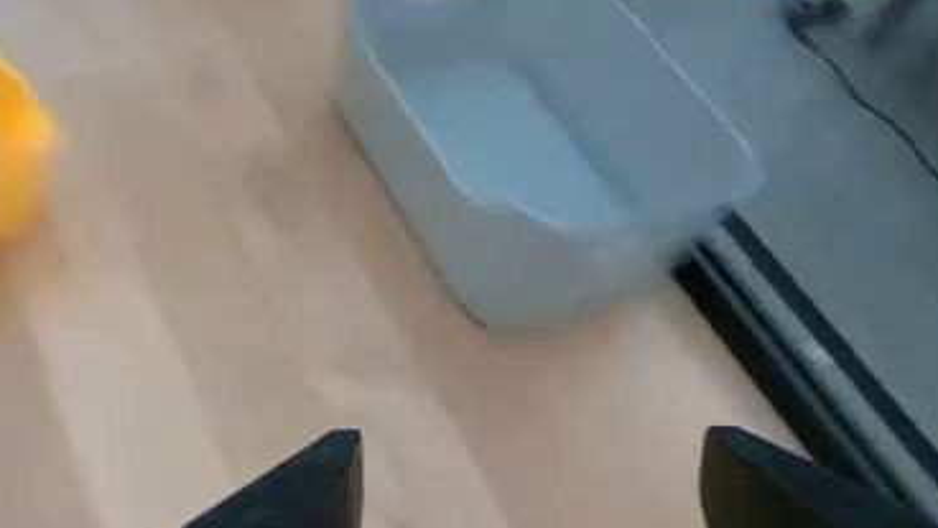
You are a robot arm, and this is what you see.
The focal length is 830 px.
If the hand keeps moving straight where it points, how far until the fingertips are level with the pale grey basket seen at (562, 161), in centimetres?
The gripper's remaining advance to be level with the pale grey basket seen at (562, 161) is 37.1cm.
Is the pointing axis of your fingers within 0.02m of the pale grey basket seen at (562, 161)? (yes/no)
No.
